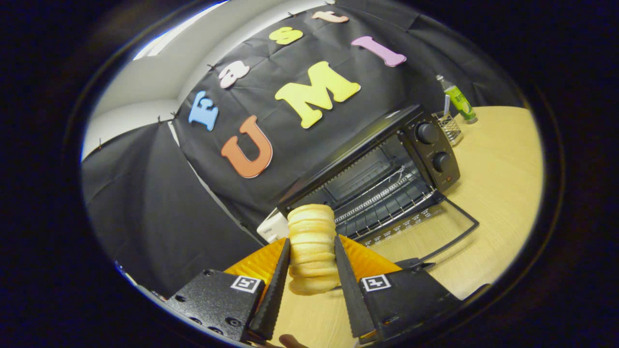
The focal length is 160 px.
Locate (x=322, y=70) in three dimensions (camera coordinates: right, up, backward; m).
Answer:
(0.049, 0.635, -0.614)

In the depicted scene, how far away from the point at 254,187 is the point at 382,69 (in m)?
0.962

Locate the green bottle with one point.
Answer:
[458, 100]

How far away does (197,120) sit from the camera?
0.871 m

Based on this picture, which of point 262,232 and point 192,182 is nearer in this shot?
point 262,232

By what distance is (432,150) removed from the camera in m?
0.200

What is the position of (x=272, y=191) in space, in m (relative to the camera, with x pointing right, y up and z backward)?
(-0.204, -0.066, -0.787)

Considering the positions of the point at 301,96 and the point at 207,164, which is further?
the point at 207,164

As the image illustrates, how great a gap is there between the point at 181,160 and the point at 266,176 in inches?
27.57

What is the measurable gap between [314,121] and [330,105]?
0.380 ft

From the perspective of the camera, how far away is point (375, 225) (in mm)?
265

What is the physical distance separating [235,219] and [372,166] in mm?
847

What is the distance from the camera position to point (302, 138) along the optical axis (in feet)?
2.295

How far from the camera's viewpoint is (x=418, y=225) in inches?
9.06

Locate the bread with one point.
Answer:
(312, 246)

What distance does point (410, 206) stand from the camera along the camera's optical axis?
24.2cm

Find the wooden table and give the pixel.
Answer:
(498,159)

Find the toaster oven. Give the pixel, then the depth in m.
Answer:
(387, 169), 0.419 m

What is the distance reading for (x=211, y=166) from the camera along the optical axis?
2.801 feet

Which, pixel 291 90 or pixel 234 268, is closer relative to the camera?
pixel 234 268

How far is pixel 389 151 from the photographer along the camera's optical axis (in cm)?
39.5
